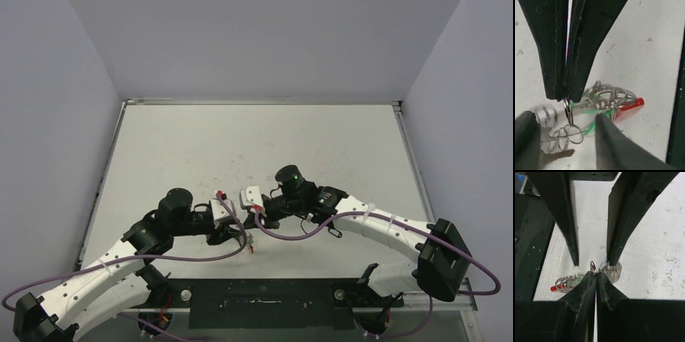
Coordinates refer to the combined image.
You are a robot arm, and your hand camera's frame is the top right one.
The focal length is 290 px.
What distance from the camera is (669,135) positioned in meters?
0.312

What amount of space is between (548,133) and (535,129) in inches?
6.67

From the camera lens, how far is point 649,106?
1.048ft

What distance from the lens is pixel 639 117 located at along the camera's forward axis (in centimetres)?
31.5

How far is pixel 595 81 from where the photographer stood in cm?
32.2

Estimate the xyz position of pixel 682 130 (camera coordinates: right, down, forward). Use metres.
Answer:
(0.086, 0.048, 0.315)

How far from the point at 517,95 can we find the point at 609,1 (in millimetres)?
234

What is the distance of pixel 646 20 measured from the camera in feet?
1.151

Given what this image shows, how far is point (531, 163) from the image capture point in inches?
4.93

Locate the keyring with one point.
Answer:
(608, 95)

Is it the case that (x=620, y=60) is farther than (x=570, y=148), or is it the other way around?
(x=620, y=60)

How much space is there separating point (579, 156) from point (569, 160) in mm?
10

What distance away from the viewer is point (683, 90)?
0.328 m

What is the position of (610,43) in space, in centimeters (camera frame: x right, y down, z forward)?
(1.1, -4.8, 33.8)

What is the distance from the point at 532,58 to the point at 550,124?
79mm

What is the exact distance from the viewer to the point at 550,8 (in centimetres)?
10.2
